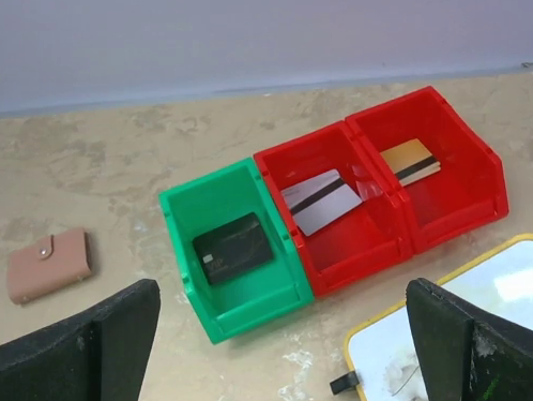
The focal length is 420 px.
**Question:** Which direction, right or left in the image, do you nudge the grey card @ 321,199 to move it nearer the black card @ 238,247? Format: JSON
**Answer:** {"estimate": "left"}

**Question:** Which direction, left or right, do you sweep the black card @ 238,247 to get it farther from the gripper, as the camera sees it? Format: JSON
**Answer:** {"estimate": "left"}

